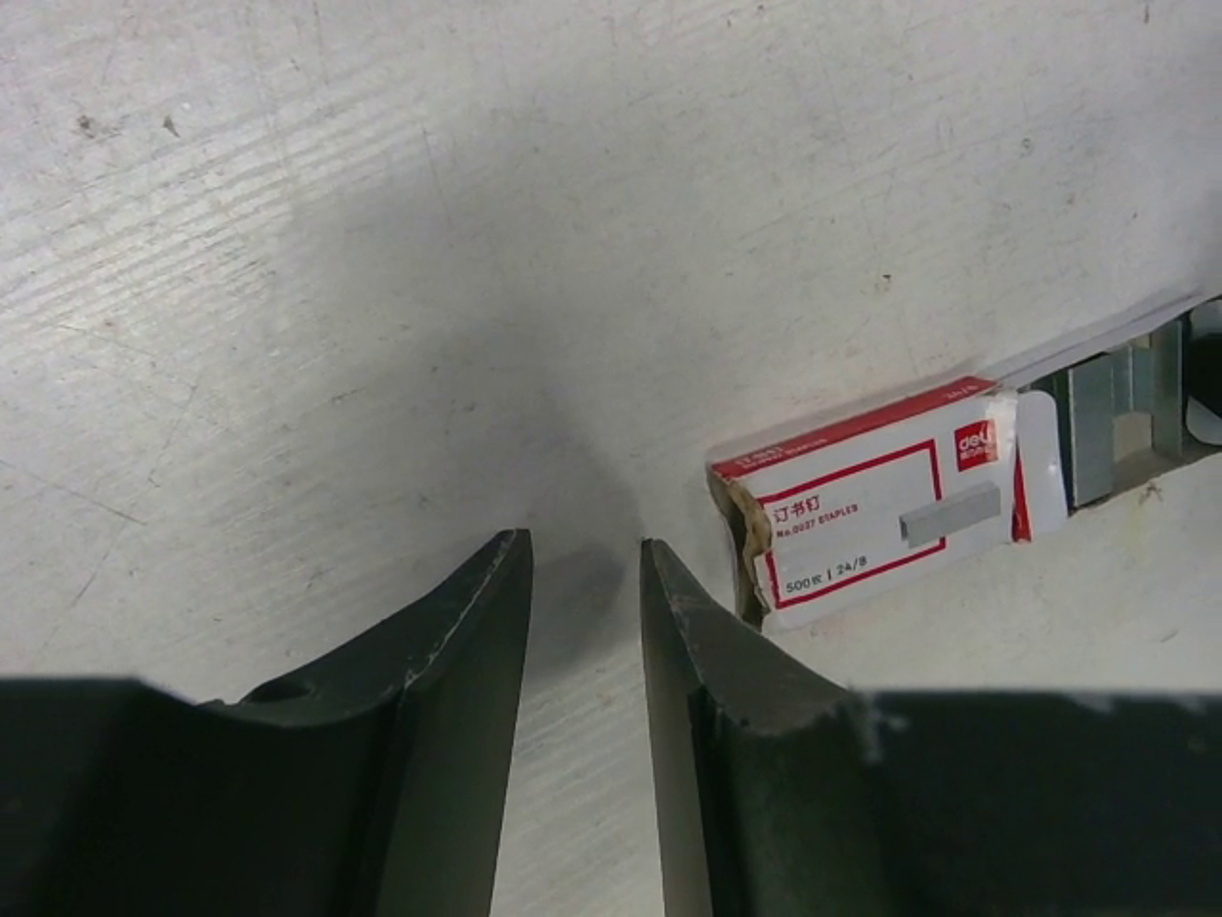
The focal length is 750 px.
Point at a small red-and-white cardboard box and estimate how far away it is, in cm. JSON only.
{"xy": [850, 507], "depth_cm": 15.5}
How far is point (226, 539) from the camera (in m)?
0.135
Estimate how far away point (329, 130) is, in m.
0.122
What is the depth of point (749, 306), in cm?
15.0
